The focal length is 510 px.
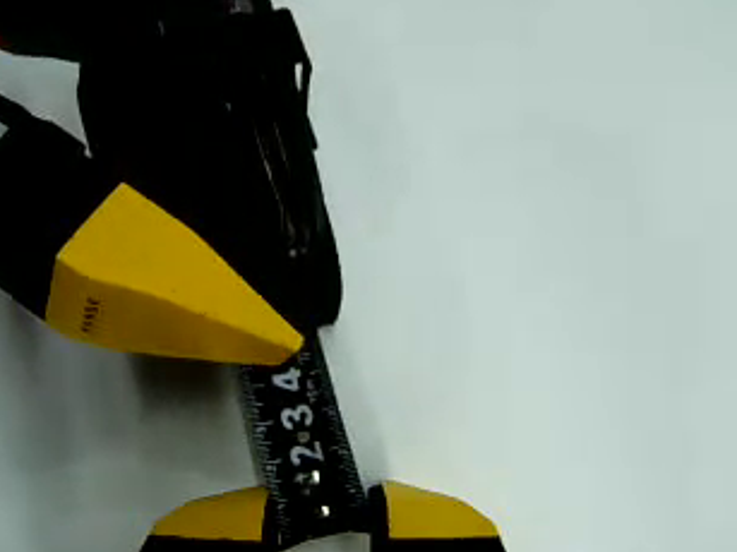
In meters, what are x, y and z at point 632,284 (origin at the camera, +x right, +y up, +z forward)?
(0.085, -0.004, 0.149)

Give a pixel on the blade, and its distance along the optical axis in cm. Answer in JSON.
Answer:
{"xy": [301, 433], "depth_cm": 11.1}

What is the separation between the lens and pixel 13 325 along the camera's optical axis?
14.9 cm

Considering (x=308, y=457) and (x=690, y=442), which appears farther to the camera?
(x=690, y=442)

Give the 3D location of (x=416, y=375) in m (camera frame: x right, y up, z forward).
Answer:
(0.014, -0.028, 0.141)

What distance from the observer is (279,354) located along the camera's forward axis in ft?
0.34

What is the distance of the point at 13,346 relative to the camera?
5.76 inches

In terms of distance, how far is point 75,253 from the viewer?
8.2cm

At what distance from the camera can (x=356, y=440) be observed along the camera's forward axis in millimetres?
135

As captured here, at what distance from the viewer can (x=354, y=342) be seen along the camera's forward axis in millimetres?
145

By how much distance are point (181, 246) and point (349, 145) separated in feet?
0.29

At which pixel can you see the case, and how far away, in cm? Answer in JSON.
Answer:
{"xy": [246, 140], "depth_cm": 10.0}

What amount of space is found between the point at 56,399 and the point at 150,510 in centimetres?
4.8

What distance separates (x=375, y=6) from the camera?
0.19 meters

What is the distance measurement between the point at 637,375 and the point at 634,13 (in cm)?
16.9

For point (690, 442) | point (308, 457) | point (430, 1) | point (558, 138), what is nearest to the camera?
point (308, 457)

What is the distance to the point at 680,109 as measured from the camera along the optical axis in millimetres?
174

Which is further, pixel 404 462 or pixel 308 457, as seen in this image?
pixel 404 462

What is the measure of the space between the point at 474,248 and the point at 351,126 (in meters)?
0.06
